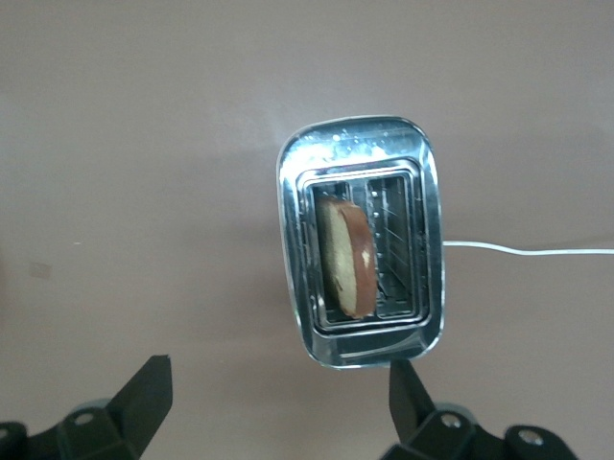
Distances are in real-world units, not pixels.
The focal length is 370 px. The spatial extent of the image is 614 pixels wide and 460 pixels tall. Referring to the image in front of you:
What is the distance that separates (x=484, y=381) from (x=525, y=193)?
0.982 ft

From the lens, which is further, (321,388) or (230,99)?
(321,388)

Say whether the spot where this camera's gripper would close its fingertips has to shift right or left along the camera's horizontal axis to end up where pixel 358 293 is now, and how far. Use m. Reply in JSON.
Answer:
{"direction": "right", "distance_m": 0.052}

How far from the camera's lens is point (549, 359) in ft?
1.88

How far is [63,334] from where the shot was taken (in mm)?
569

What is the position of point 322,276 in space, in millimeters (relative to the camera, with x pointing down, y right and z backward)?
(49, 14, -402)

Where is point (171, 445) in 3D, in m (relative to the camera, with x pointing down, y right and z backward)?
(0.349, -0.225, -0.599)

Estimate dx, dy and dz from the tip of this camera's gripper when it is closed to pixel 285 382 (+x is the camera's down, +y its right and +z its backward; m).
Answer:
(0.178, -0.027, -0.418)

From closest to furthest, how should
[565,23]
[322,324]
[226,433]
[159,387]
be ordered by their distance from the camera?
[159,387], [322,324], [565,23], [226,433]

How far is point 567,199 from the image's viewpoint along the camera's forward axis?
0.53 metres

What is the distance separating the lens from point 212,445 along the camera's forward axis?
60.0 centimetres

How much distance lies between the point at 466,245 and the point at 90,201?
0.55m

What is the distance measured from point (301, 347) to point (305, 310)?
0.741 ft

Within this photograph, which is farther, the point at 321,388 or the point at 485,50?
the point at 321,388

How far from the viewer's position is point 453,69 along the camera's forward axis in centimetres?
50.5

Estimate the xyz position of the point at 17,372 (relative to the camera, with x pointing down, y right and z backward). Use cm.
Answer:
(22.2, -45.9, -57.9)

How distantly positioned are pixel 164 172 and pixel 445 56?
422 millimetres

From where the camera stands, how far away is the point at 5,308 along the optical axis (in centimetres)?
56.2

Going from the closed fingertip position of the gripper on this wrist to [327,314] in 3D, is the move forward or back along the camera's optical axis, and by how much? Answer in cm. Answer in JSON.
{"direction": "forward", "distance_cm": 20.9}

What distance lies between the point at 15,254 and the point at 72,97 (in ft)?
0.82

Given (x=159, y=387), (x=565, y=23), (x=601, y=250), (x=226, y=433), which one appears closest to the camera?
(x=159, y=387)

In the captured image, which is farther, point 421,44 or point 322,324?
point 421,44

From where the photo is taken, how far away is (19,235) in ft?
1.78

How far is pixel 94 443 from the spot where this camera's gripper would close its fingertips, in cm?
8.1

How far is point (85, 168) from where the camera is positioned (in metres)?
0.53

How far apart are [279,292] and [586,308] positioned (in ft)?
1.53

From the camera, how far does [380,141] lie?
34.1 cm
